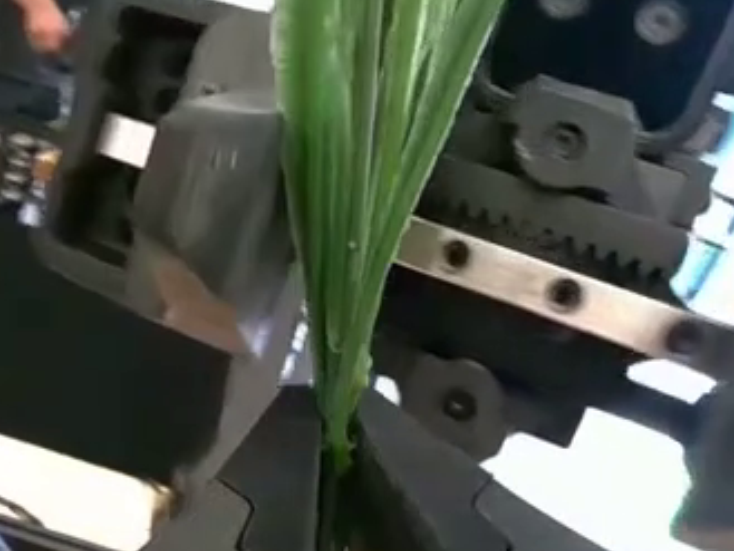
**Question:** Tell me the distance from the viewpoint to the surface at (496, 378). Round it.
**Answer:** 15 cm.

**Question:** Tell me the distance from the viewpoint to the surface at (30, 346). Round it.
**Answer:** 150 cm.

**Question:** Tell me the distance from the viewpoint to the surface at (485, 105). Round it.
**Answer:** 15 cm.

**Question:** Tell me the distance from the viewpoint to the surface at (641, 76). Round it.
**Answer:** 15 cm.

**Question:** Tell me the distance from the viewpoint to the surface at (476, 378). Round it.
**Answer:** 14 cm.

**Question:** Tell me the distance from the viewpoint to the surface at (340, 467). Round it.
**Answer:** 9 cm.

